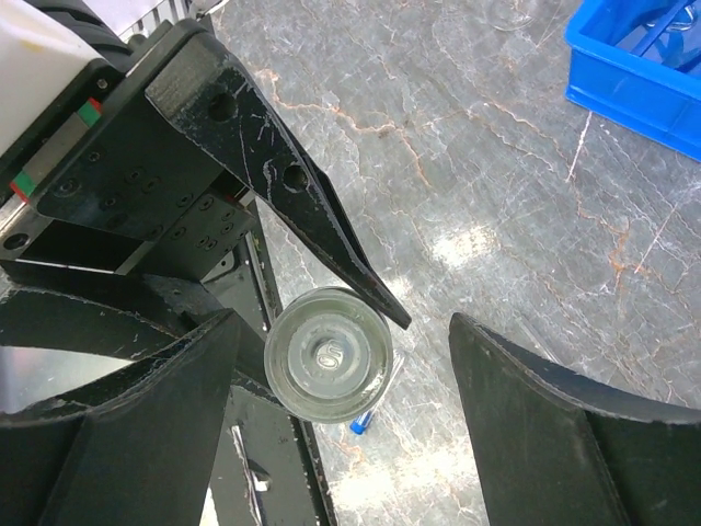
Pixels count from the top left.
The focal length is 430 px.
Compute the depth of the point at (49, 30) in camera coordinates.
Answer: Approximately 95 mm.
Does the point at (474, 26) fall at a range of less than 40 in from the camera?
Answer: yep
